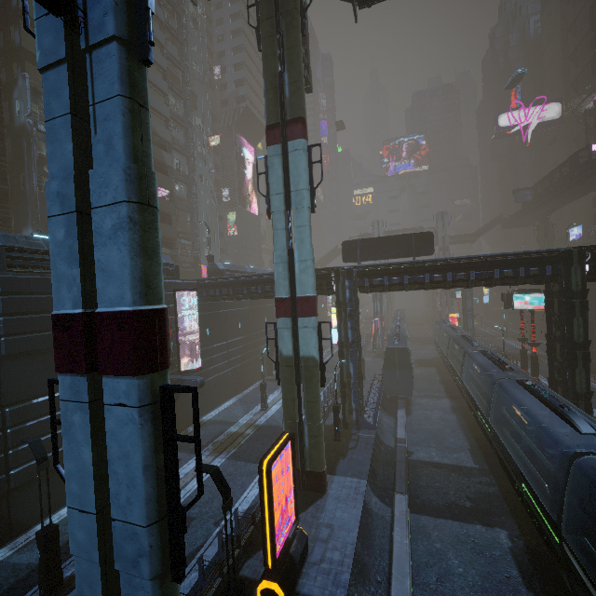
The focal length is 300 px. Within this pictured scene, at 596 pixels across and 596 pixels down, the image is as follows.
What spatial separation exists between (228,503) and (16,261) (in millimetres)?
15036

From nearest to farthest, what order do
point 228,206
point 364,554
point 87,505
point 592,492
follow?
point 87,505, point 592,492, point 364,554, point 228,206

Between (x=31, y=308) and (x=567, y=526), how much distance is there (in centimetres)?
2335

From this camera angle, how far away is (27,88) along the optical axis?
78.3ft

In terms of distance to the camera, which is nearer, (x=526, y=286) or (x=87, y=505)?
(x=87, y=505)

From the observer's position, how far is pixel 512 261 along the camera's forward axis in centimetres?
1827

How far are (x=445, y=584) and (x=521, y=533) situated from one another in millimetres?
4976

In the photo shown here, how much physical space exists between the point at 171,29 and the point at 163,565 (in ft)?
186

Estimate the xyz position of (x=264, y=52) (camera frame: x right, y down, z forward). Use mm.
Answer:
(-1725, -12802, 15547)

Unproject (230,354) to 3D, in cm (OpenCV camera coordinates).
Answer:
(-692, 578, 3055)

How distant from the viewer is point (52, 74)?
541 cm

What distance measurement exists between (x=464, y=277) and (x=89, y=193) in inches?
794

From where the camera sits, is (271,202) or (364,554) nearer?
(364,554)

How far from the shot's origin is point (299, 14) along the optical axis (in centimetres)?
1517

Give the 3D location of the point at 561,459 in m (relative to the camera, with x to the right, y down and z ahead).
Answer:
(9.52, 5.85, 10.78)

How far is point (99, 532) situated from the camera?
5375mm

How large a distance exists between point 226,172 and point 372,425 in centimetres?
5089

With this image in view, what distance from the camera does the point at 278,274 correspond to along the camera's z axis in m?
15.6

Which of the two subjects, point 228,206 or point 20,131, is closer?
point 20,131

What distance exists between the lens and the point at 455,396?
3070 centimetres

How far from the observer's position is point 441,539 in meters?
13.4

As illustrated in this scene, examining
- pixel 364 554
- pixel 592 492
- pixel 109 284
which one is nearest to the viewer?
pixel 109 284

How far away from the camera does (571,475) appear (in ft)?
32.2
